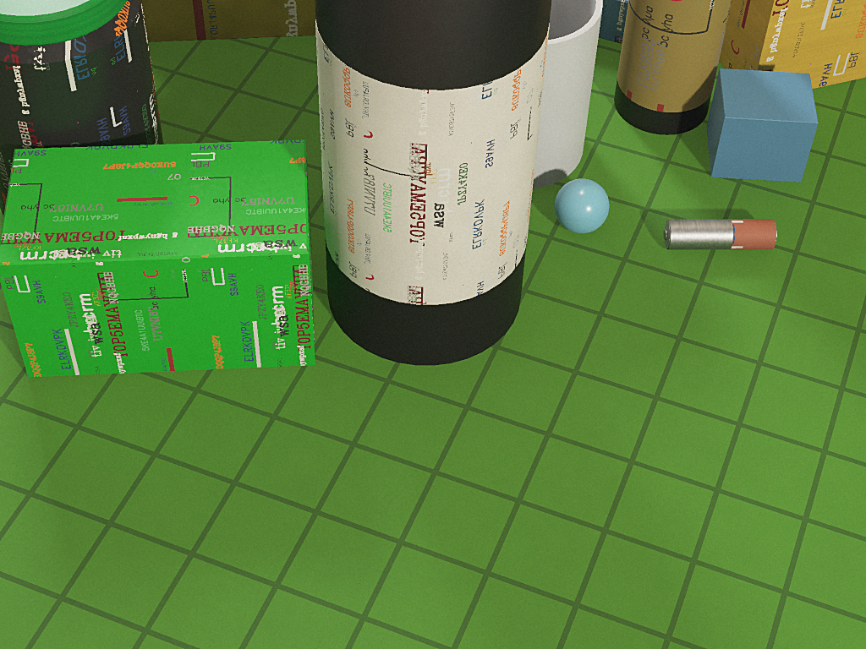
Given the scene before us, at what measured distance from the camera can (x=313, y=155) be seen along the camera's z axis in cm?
73.0

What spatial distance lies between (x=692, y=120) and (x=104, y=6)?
0.992ft

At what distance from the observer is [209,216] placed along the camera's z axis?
1.965ft

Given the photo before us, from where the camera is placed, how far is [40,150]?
2.041 feet

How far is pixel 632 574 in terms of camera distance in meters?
0.58

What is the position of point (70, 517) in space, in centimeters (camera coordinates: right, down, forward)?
(-14.4, 7.7, 58.7)

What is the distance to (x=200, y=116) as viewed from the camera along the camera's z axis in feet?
2.45

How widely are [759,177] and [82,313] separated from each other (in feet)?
1.09

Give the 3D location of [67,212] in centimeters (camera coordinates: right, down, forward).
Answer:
(-14.9, -4.6, 59.9)

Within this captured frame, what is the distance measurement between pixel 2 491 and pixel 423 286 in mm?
189

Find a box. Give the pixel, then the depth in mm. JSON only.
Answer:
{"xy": [159, 258], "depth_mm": 584}

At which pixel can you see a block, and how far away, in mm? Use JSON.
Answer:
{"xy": [761, 125], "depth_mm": 699}

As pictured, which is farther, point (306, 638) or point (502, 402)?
point (502, 402)

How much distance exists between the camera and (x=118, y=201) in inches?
23.76

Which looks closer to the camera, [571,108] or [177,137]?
[571,108]

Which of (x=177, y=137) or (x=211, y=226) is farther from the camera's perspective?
(x=177, y=137)

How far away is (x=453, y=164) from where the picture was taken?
1.818 ft

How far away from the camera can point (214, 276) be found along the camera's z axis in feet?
1.95

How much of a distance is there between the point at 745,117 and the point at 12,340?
0.35m
